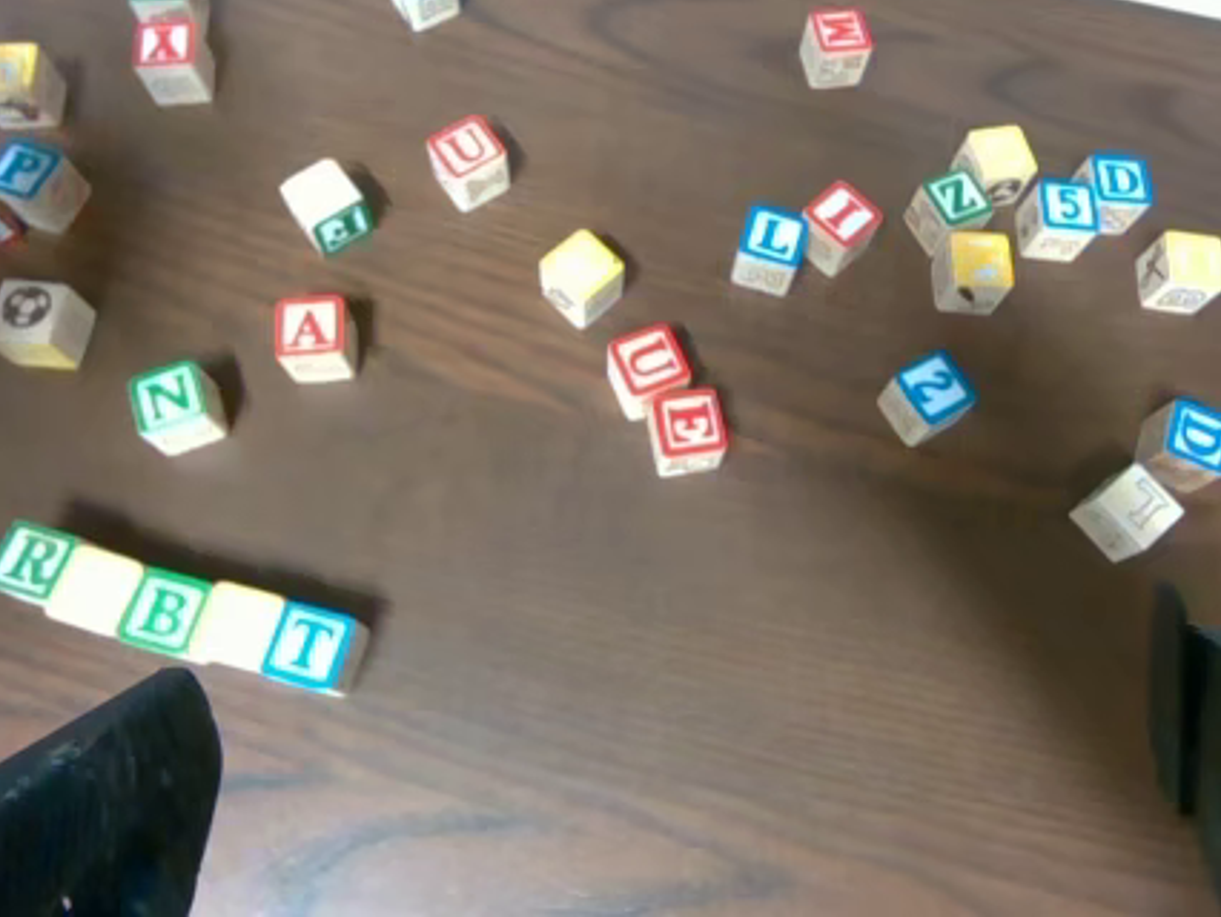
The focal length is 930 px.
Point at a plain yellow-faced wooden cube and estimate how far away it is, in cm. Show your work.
Pixel: (242, 617)
Edges: (225, 662), (249, 588)
Span in the image = sqrt((249 - 225)^2 + (662 - 588)^2) = 78 px
Real span: about 3.0 cm
Depth = focal length * real span / span in the image = 930 * 3.0 / 78 = 35.8 cm
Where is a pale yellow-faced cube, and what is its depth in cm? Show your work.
Pixel: (1182, 273)
Edges: (1182, 233), (1182, 313)
Span in the image = 313 - 233 = 80 px
Real span: about 4.2 cm
Depth = focal length * real span / span in the image = 930 * 4.2 / 80 = 48.8 cm
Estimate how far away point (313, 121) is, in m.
0.51
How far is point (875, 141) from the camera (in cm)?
52.8
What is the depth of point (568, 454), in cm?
44.3
